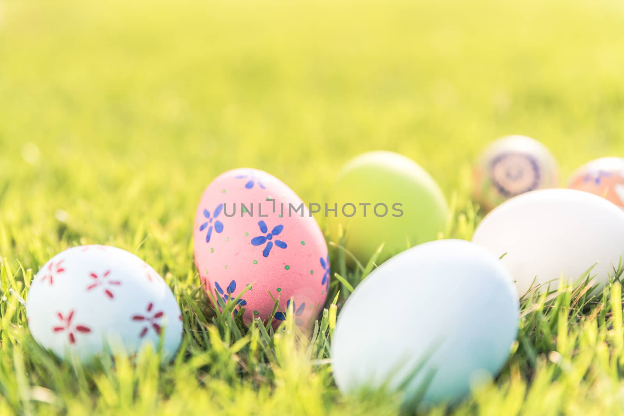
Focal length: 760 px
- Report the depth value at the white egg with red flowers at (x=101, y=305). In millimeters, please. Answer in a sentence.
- Along the camera's viewing axis, the white egg with red flowers at (x=101, y=305) is 231 millimeters out.
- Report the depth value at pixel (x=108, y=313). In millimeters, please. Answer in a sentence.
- Along the camera's viewing axis, pixel (x=108, y=313) is 231 millimeters out.
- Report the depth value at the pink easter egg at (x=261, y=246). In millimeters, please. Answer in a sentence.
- Along the camera's viewing axis, the pink easter egg at (x=261, y=246) is 259 millimeters out.
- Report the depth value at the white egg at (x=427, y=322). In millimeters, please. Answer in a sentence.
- Along the camera's viewing axis, the white egg at (x=427, y=322) is 216 millimeters out.
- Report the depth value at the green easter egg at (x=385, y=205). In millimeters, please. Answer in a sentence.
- Along the camera's viewing axis, the green easter egg at (x=385, y=205) is 302 millimeters out.
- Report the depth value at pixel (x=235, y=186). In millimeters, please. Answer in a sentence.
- Along the camera's viewing axis, pixel (x=235, y=186) is 268 millimeters out.
